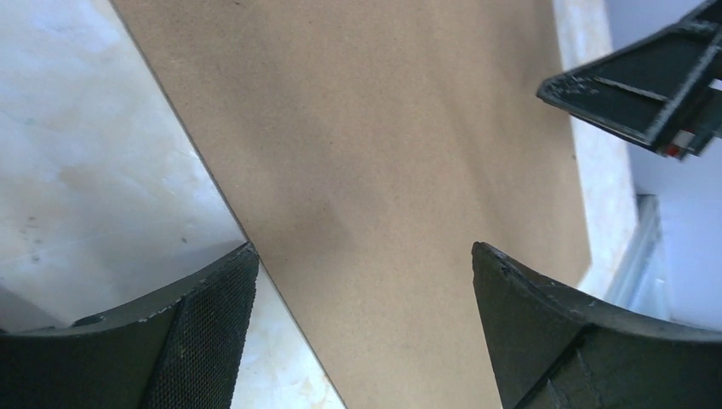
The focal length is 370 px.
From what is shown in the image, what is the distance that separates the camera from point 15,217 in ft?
0.348

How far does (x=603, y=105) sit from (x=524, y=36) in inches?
3.29

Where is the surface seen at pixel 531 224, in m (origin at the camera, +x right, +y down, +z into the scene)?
(0.138, 0.017, 0.307)

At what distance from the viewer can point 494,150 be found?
0.861 ft

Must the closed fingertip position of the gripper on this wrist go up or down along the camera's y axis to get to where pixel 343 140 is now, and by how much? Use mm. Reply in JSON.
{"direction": "up", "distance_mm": 50}

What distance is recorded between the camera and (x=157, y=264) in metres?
0.131

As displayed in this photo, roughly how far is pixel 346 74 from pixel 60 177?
119 millimetres

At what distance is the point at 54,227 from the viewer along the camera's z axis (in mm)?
112

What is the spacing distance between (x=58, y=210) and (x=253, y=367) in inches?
3.71

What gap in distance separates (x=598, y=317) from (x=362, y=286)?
0.131 metres

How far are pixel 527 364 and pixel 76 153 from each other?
0.480 feet

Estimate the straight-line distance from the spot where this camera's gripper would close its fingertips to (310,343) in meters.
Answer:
0.060

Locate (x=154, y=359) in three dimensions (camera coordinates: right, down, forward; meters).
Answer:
(-0.043, 0.032, 0.074)

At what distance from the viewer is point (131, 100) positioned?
0.399ft

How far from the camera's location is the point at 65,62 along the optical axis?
0.362ft

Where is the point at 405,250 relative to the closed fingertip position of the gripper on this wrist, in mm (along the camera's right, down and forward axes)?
(22, 7, 63)

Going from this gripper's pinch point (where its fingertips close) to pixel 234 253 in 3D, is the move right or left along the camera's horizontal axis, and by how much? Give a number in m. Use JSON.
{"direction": "left", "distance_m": 0.047}

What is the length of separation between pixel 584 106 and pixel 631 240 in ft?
1.145

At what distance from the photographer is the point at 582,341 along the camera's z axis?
0.072 metres

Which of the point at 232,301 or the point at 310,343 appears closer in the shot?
the point at 232,301

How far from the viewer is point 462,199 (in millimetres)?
243

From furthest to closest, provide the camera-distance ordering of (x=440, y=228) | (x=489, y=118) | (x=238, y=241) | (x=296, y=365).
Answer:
(x=489, y=118) → (x=440, y=228) → (x=296, y=365) → (x=238, y=241)

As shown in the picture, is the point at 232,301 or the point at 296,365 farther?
the point at 296,365

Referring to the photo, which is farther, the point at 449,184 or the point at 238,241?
the point at 449,184

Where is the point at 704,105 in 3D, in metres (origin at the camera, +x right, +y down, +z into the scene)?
(0.202, -0.059, 0.218)

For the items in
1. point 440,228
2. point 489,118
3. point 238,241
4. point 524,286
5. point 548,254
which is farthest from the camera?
point 548,254

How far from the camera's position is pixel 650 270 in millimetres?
544
